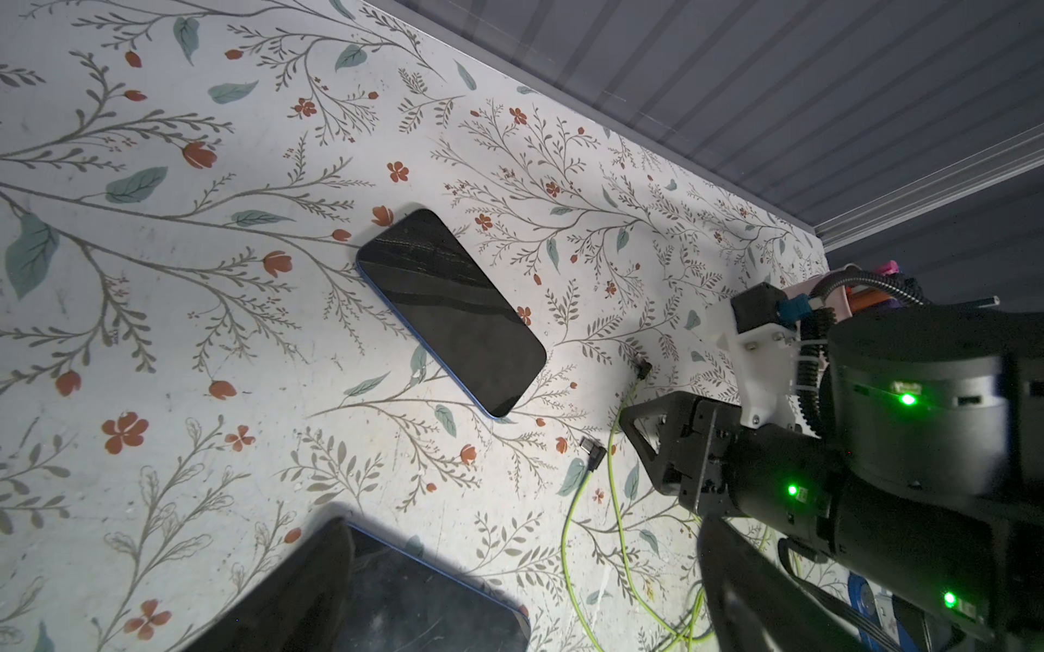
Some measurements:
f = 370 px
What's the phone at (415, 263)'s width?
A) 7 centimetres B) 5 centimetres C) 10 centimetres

A)

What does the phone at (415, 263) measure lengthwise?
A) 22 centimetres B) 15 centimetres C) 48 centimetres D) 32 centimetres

B)

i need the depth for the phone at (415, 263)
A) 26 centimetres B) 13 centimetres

A)

